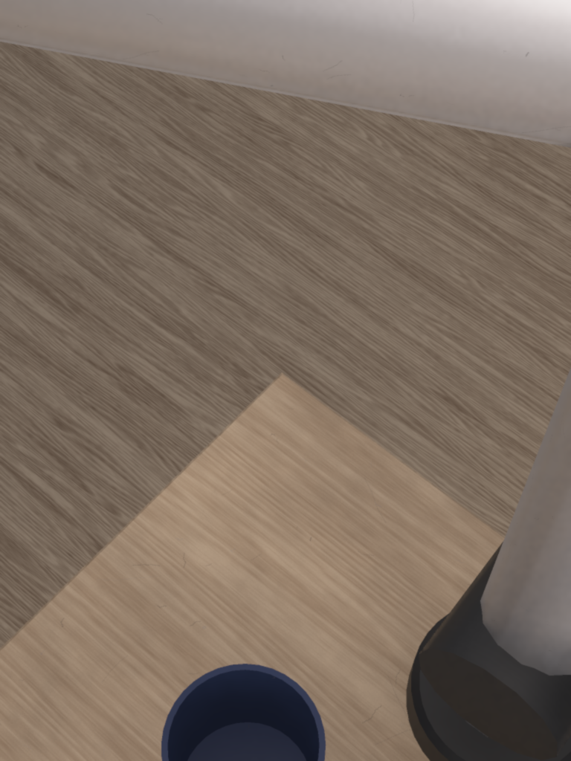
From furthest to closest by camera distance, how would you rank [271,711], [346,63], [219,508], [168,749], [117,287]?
[117,287] > [219,508] > [271,711] > [168,749] > [346,63]

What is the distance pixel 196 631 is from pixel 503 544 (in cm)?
24.8

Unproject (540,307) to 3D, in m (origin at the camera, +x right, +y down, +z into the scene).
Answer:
(0.407, -0.117, 1.889)

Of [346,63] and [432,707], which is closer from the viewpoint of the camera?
[346,63]

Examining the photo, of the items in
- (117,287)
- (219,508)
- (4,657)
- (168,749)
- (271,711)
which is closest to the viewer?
(168,749)

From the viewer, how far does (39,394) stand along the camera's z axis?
5.884 ft

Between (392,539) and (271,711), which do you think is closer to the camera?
(271,711)

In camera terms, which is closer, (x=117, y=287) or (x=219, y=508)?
(x=219, y=508)

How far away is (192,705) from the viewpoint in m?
0.580

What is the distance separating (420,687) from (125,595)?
179 millimetres

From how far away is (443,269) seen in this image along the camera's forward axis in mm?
1925

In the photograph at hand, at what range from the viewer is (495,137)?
207.7cm

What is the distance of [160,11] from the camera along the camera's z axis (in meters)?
0.281

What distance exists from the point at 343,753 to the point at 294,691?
0.097 metres

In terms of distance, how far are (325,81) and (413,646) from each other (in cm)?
45.8

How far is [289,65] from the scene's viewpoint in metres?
0.278

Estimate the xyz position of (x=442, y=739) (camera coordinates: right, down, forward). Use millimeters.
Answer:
(81, 185, 613)

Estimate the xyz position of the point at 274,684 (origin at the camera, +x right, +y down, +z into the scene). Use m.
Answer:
(-0.005, 0.148, 0.577)

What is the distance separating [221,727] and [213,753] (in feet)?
0.048

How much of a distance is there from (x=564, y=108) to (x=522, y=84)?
0.010m

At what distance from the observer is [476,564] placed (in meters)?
0.701

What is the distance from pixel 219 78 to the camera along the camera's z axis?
29.6 centimetres

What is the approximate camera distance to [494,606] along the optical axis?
0.508m
